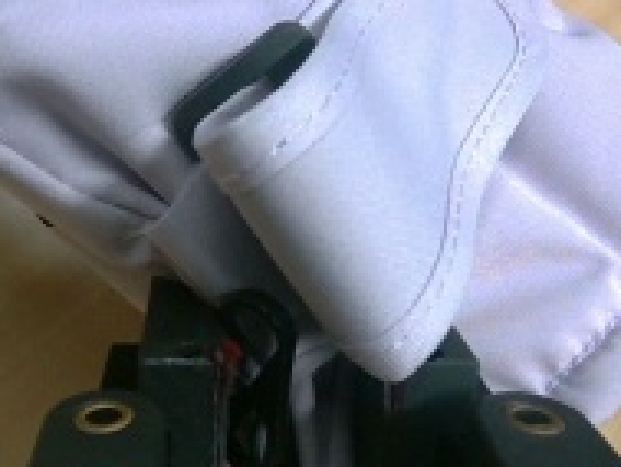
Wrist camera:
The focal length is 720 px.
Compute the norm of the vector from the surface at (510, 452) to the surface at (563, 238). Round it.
4 cm

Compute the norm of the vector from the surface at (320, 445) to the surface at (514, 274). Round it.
4 cm

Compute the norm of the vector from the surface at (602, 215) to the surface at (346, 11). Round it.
5 cm

